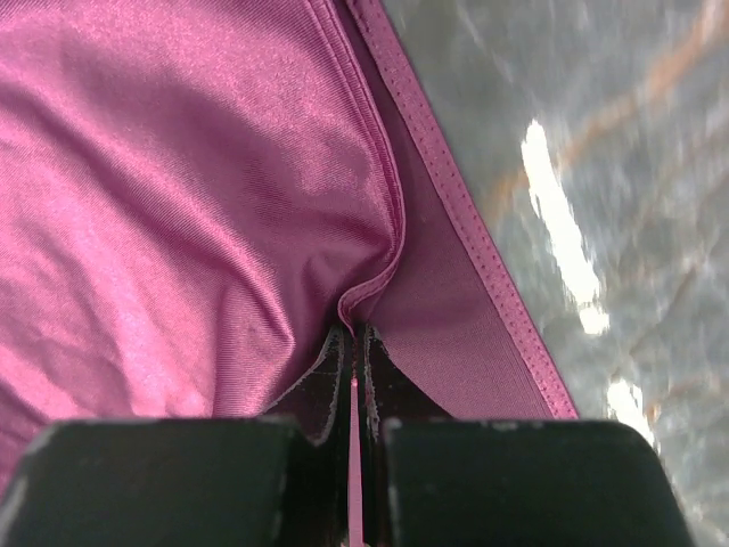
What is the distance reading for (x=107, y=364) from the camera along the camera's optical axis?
172mm

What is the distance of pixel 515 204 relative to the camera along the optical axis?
0.124m

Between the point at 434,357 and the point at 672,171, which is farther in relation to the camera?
the point at 434,357

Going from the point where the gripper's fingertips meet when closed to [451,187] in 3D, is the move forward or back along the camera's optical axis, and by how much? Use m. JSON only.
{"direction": "back", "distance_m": 0.024}

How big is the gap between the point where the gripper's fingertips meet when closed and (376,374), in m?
0.049

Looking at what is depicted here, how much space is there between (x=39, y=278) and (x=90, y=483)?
16.1 centimetres

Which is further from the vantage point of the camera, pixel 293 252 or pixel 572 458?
pixel 293 252

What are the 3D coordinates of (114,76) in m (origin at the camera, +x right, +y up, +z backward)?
(-0.071, 0.057, -0.126)

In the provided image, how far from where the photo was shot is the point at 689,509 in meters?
0.155

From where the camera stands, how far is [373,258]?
0.134 m

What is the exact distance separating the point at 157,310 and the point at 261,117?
79mm

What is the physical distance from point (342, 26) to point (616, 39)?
0.066 metres

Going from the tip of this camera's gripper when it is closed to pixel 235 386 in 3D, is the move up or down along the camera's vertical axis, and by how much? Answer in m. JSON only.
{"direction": "down", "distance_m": 0.020}

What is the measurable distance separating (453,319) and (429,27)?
8.3 centimetres

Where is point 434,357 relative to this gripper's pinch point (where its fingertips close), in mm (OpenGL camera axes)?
(26, -7, 2)

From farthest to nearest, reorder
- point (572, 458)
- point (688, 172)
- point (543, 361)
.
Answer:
point (543, 361), point (688, 172), point (572, 458)

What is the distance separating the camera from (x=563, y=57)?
107 mm

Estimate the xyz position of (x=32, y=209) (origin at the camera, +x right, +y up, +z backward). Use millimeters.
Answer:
(-111, 22, -149)

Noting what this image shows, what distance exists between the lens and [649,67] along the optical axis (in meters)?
0.105

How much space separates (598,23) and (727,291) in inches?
3.16

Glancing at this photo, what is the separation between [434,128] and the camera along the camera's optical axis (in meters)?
0.120

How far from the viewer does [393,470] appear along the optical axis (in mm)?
33

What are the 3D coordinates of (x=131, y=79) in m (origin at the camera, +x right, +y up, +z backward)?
(-0.066, 0.056, -0.126)

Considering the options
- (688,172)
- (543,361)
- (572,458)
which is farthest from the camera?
(543,361)

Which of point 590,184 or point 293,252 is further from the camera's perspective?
point 293,252

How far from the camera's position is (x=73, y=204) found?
14.6 cm

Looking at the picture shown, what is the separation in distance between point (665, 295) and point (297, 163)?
11.2 centimetres
